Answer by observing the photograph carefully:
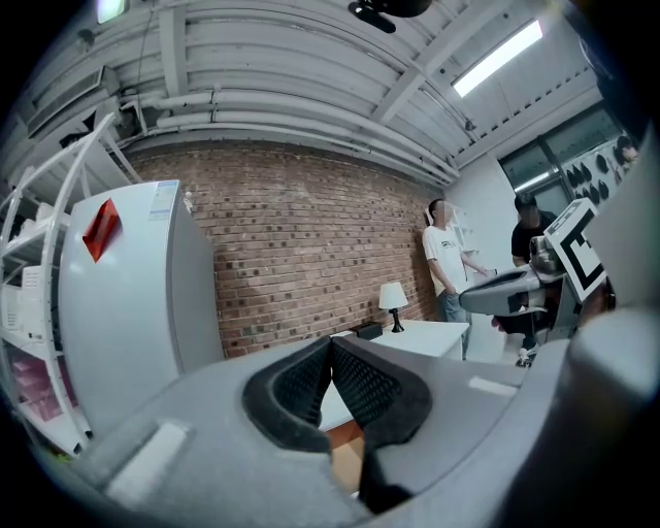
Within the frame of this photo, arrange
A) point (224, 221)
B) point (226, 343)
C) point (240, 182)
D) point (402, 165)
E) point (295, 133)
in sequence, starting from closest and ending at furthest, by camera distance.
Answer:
point (226, 343), point (224, 221), point (240, 182), point (295, 133), point (402, 165)

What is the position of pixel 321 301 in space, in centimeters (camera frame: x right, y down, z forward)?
(-6.9, 26.7, 105.2)

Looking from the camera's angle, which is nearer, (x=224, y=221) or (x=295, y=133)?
(x=224, y=221)

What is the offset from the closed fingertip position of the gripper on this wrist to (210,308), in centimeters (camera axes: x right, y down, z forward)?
(-59.3, 17.1, 52.6)

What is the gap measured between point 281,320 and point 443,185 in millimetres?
3234

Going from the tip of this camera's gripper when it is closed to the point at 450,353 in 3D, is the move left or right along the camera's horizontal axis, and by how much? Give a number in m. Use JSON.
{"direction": "right", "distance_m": 0.757}

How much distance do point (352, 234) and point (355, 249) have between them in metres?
0.127

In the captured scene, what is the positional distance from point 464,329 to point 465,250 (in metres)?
1.336

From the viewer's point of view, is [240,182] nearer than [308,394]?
No

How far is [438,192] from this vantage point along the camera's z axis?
232.3 cm

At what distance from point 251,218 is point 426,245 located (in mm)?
1534

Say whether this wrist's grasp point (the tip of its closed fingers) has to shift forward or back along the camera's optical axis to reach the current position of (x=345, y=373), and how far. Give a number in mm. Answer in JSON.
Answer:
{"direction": "back", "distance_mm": 23}

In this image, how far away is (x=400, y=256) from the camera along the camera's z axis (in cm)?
147.9

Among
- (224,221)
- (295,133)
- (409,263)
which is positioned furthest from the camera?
(409,263)

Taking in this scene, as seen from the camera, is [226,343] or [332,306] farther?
[332,306]

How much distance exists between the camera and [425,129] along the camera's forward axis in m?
1.544

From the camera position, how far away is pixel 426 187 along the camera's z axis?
2.139 meters

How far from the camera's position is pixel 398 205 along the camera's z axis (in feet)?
5.459

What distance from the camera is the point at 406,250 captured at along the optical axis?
1542 millimetres

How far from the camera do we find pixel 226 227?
900 mm

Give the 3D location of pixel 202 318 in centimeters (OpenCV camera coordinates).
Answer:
(-52.3, 22.6, 51.3)

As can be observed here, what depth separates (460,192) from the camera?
2159 mm

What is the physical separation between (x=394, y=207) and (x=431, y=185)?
140.1cm

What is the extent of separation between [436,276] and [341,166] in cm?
142.8

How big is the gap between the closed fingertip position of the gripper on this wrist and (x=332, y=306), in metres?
1.000

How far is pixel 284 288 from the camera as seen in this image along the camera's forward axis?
972 millimetres

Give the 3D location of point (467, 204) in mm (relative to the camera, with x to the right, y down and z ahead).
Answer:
(2322, -992, 2081)
